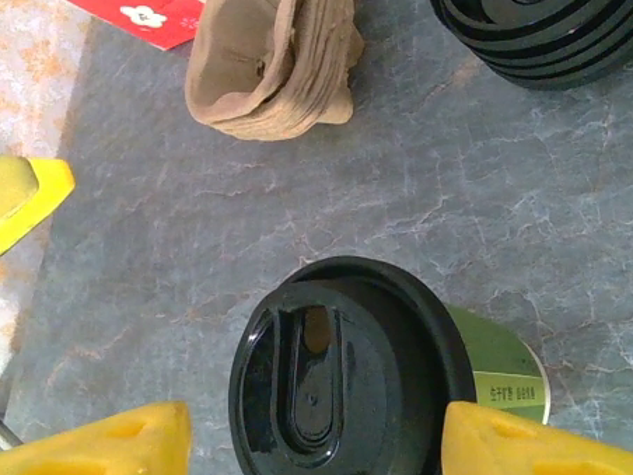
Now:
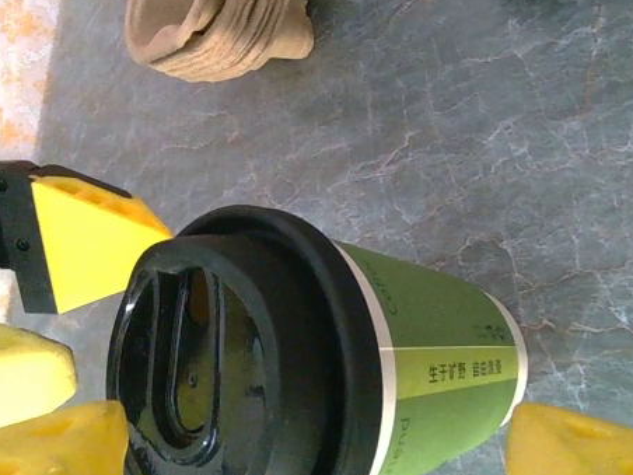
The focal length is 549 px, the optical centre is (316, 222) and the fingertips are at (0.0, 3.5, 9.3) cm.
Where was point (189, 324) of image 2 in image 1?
[305, 353]
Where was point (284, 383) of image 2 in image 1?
[404, 398]
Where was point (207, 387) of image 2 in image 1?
[329, 405]
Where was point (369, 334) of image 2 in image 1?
[465, 360]
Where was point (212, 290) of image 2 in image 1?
[333, 324]
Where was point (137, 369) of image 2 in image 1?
[256, 391]
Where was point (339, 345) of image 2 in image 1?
[443, 368]
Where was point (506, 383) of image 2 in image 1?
[537, 408]
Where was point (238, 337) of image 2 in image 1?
[358, 363]
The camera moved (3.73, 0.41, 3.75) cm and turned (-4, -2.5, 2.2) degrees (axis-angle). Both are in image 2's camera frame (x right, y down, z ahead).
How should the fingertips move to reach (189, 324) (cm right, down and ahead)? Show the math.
In image 1: (305, 353)
Lens distortion: small
With the camera's turn undone = (305, 353) rotated by (4, 2.5, -2.2) degrees = (333, 313)
Disparity in x = 333 - 189 = 144 px
Pixels from centre = 333 - 316 = 17 px
Depth = (focal length × move right - pixels from centre × move ahead) / disparity = (549 × 3.73 - 17 × 3.75) / 144 = (2047.77 - 63.75) / 144 = 1984.02 / 144 = 13.8 cm
Right of the camera = (x - centre x) × depth / focal length = (189 - 316) × 13.8 / 549 = -3.2 cm
Down from the camera = (y - centre y) × depth / focal length = (324 - 222) × 13.8 / 549 = 2.6 cm
Offset = (right, down, depth) - fingertips = (-3.2, 2.6, 13.8) - (0.0, 3.5, 9.3) = (-3.2, -0.9, 4.5) cm
Between the fingers? no
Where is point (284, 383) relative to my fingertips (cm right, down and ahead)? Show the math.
In image 1: (404, 398)
Lens distortion: small
With the camera's turn undone = (404, 398) rotated by (4, 2.5, -2.2) degrees = (433, 354)
Disparity in x = 433 - 284 = 149 px
Pixels from centre = 433 - 316 = 117 px
Depth = (focal length × move right - pixels from centre × move ahead) / disparity = (549 × 3.73 - 117 × 3.75) / 149 = (2047.77 - 438.75) / 149 = 1609.02 / 149 = 10.8 cm
Right of the camera = (x - centre x) × depth / focal length = (284 - 316) × 10.8 / 549 = -0.6 cm
Down from the camera = (y - centre y) × depth / focal length = (383 - 222) × 10.8 / 549 = 3.2 cm
Offset = (right, down, depth) - fingertips = (-0.6, 3.2, 10.8) - (0.0, 3.5, 9.3) = (-0.6, -0.3, 1.5) cm
Between the fingers? maybe
